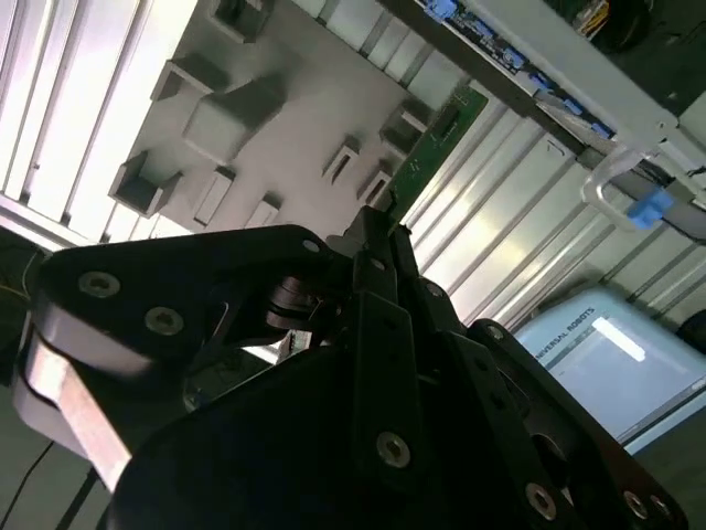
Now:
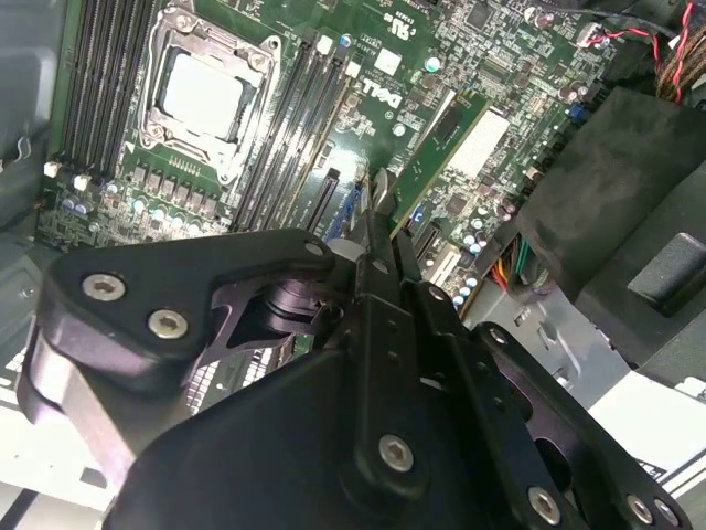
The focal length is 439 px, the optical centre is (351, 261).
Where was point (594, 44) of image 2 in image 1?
out of view
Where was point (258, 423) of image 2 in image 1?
on the gripper
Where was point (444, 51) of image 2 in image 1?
out of view
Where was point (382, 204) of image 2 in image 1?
moved
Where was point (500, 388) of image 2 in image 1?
on the gripper
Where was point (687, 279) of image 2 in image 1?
out of view
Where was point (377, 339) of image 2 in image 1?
on the gripper
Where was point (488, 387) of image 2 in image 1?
on the gripper
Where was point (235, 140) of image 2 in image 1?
out of view
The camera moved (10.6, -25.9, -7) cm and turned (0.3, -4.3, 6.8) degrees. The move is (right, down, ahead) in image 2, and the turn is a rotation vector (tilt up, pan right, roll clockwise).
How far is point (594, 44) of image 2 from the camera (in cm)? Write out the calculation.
Same point in image 1: out of view, so can't triangulate
Depth by eye ≈ 25.7 cm
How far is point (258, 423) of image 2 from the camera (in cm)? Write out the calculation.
Same point in image 1: it moves with the camera, so can't triangulate
Depth by eye ≈ 6.8 cm
